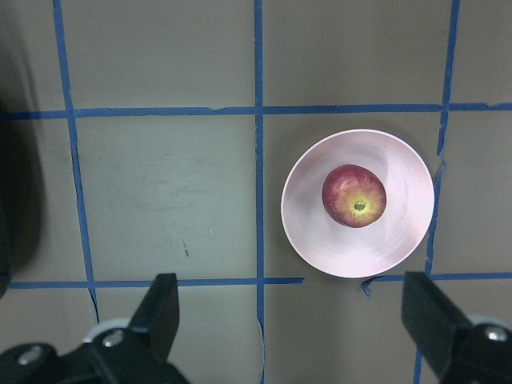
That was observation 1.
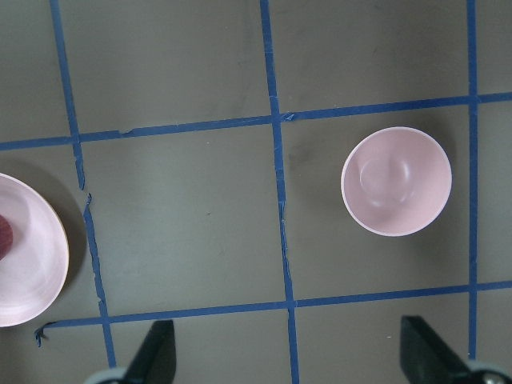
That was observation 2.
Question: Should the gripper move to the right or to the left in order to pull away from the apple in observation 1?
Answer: left

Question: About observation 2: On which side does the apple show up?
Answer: left

